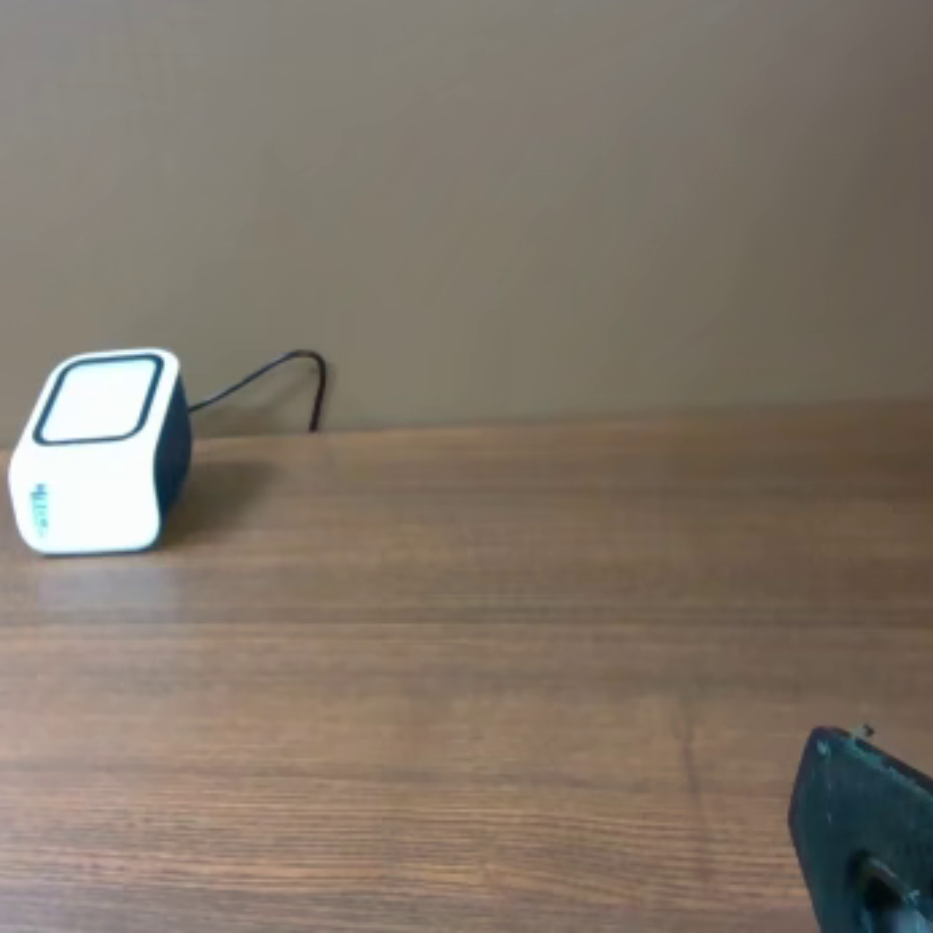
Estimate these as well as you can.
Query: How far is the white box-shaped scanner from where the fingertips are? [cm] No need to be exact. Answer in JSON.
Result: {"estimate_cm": 44}
